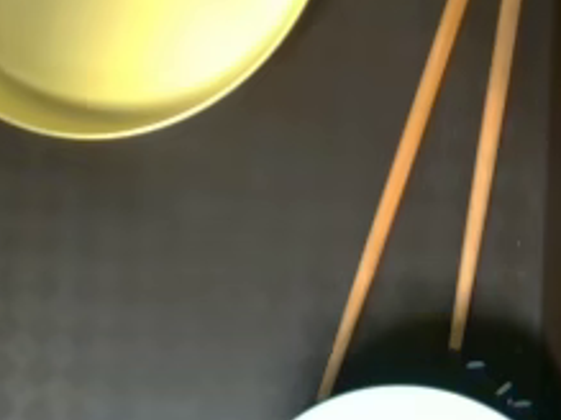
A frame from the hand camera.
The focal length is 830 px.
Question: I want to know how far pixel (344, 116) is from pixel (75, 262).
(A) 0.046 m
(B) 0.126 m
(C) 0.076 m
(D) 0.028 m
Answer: (B)

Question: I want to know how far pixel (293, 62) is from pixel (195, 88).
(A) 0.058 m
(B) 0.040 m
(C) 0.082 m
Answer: (B)

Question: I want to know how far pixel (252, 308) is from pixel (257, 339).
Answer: 0.012 m

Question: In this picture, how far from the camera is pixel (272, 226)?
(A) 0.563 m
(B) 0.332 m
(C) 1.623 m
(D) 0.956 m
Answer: (B)

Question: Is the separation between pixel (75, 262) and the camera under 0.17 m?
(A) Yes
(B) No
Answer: (B)

